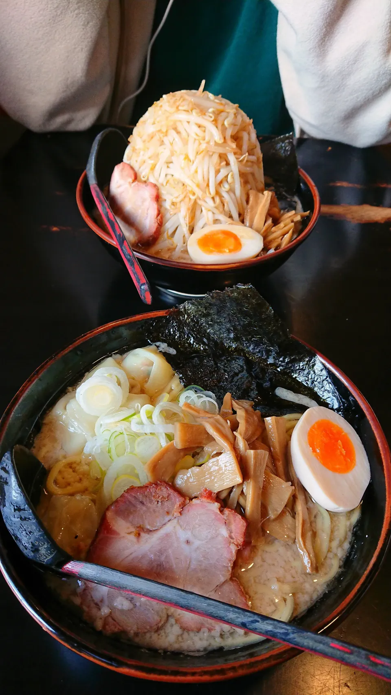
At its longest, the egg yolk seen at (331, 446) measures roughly 3.4 centimetres.
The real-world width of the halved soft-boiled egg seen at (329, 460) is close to 4.0 centimetres.
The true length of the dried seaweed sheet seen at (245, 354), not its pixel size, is 14.0 centimetres.
